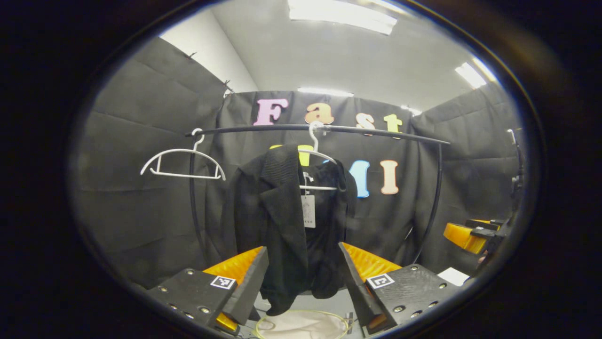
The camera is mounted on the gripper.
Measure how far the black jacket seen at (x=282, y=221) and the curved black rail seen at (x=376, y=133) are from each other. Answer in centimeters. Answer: 34.6 centimeters
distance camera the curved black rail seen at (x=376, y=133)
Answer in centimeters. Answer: 35.7 centimeters
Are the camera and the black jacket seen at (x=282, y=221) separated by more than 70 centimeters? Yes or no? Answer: no
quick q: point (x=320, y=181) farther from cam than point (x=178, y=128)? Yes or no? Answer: no
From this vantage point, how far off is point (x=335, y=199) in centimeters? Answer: 41.6 centimeters
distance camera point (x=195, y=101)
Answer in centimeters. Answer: 78.8 centimeters
